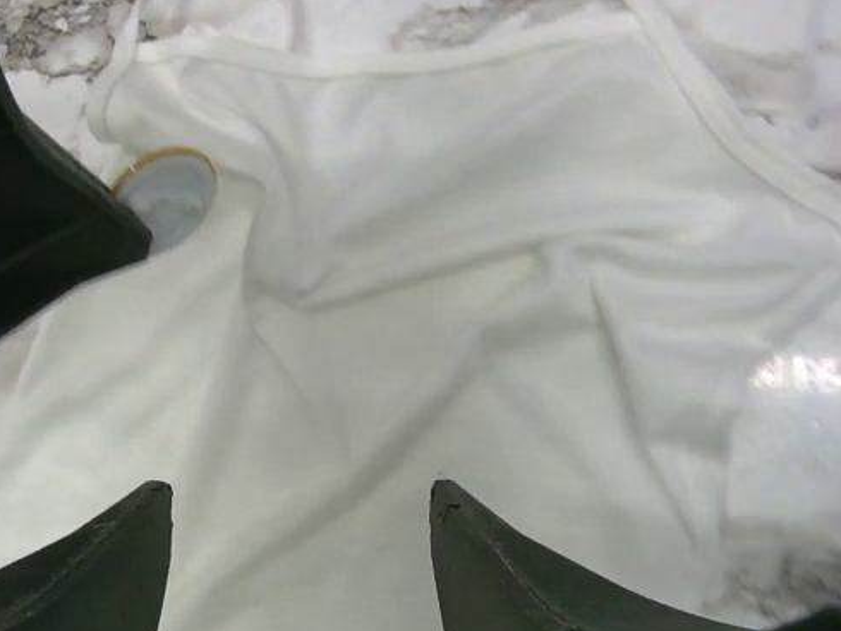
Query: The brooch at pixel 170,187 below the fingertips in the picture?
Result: No
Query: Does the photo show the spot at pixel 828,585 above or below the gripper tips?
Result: Below
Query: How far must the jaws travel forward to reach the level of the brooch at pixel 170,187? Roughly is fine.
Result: Roughly 0.11 m
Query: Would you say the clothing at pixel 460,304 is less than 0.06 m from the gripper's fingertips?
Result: No
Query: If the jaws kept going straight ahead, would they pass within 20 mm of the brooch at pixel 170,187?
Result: No
